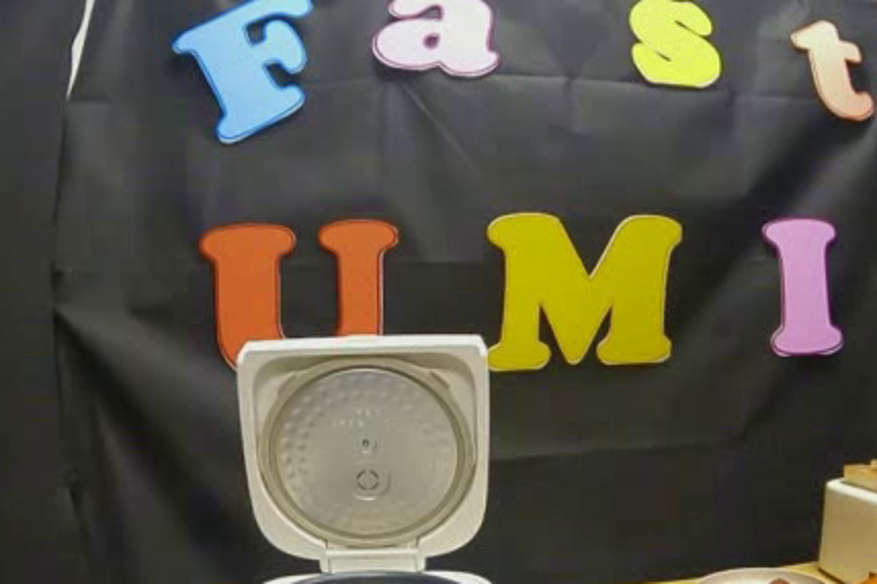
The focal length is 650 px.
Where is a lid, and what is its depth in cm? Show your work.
Position in the image: (363, 406)
Opposite edges: (244, 452), (484, 452)
Size in the image = 484 - 244 = 240 px
Physical size ≈ 22.0 cm
Distance = focal length * physical size / size in the image = 650 * 22.0 / 240 = 59.6 cm
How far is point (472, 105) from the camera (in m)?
1.001
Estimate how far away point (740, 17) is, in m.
1.017
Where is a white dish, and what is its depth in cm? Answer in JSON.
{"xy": [746, 580], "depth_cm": 79.5}
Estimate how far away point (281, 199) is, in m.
0.992
